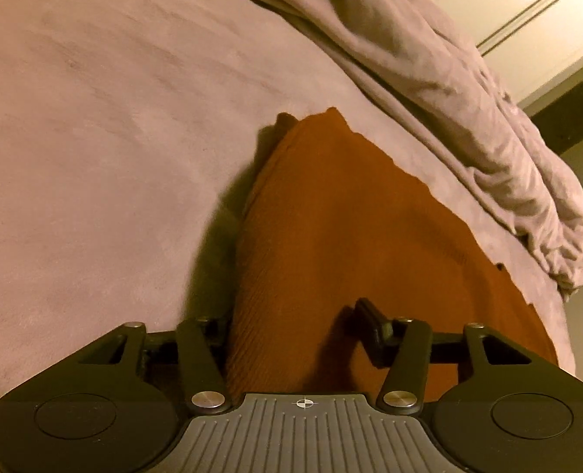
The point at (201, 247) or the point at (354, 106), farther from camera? the point at (354, 106)
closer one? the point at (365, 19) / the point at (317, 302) the point at (317, 302)
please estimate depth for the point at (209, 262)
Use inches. ~6.0 inches
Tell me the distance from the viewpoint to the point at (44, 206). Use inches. ~4.3 inches
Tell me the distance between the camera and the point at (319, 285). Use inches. ~5.6 inches
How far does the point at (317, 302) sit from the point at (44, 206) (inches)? ~4.9 inches
